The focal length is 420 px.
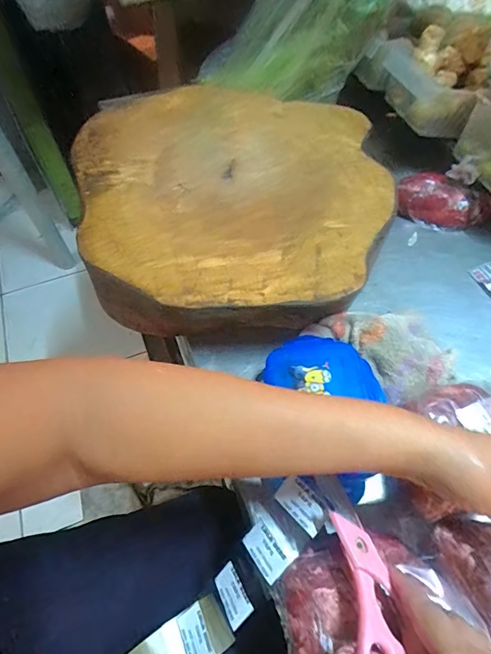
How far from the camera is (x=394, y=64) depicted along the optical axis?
620mm

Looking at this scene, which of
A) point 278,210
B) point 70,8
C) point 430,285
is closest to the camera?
point 278,210

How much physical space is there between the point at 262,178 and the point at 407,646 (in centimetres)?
47.4

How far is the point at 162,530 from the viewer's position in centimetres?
49.1

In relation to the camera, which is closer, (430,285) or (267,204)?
(267,204)

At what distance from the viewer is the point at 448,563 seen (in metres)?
0.345

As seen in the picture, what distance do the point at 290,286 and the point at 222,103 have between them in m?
0.356

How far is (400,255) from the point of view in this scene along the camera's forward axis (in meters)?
0.579

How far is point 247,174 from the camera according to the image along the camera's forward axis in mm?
525

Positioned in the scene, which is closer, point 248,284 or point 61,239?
point 248,284

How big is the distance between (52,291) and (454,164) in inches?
49.61

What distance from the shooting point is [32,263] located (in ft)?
4.740

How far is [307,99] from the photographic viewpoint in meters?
0.638

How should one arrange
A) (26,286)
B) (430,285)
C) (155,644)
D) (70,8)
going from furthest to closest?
(26,286), (70,8), (430,285), (155,644)

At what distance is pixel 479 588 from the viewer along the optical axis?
0.331 m

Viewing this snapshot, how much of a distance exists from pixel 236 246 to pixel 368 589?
1.074 ft

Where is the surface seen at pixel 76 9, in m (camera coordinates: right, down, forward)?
(-0.431, -0.810, 1.078)

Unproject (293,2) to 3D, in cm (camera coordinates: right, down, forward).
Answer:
(7.2, -48.6, 63.2)

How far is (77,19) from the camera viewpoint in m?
1.132

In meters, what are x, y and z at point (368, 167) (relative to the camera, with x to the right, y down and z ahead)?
(0.156, -0.202, 0.536)

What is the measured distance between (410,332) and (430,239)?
0.187 meters

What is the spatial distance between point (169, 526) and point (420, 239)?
503 millimetres

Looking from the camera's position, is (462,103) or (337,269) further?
(462,103)
